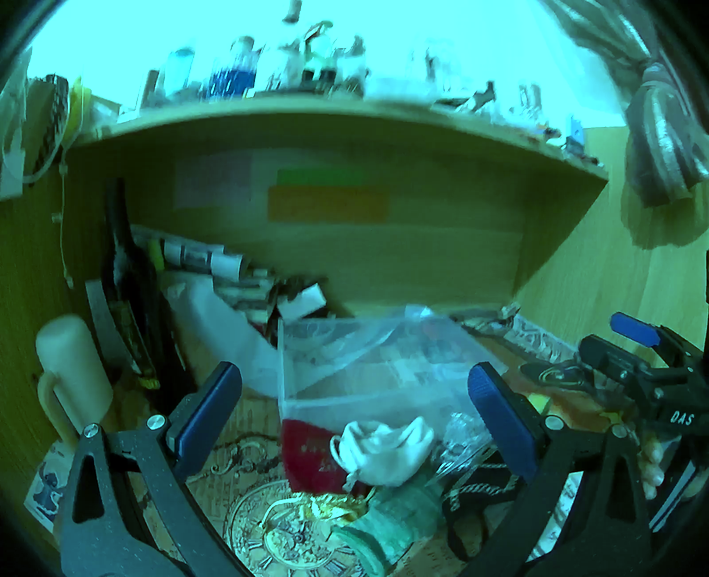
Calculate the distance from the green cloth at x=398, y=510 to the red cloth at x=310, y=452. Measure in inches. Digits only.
3.5
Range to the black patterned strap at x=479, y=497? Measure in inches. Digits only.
6.0
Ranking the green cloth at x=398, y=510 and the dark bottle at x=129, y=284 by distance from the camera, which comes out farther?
dark bottle
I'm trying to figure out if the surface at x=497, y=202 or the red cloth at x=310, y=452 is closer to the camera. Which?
red cloth at x=310, y=452
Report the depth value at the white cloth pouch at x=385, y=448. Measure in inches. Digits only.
7.8
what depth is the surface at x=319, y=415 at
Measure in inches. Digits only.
9.0
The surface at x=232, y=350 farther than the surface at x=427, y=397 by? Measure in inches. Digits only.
2.9
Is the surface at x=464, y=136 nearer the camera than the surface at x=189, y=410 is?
no
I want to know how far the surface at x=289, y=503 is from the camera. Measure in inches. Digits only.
7.1
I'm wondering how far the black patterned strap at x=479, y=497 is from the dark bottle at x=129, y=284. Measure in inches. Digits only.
15.1
